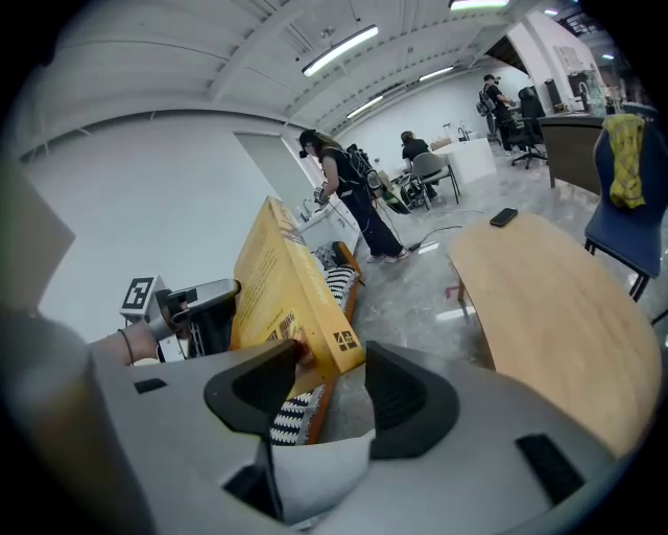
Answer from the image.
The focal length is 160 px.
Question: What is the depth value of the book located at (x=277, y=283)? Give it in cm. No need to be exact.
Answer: 13 centimetres

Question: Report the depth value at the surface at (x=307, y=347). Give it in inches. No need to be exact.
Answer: 4 inches

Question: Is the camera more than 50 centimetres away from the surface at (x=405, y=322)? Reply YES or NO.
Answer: YES

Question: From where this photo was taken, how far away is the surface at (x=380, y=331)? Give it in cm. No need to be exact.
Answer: 102 centimetres

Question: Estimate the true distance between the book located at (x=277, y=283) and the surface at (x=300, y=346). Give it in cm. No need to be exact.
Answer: 5 centimetres

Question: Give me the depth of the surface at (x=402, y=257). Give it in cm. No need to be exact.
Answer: 149 centimetres

